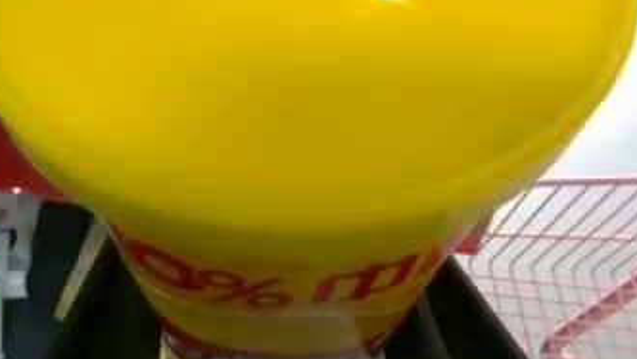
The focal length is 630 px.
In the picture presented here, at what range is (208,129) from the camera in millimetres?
52

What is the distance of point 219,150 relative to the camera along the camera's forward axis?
0.169ft

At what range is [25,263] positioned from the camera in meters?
0.70

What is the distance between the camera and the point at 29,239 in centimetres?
73.3

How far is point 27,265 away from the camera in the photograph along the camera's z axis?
70.4 cm

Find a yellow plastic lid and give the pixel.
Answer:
(294, 98)

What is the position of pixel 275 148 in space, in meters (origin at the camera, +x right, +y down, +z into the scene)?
(-0.004, -0.003, 0.052)

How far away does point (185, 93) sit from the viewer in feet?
0.17

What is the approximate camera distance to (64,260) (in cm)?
72.8

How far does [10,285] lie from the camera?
2.197 feet
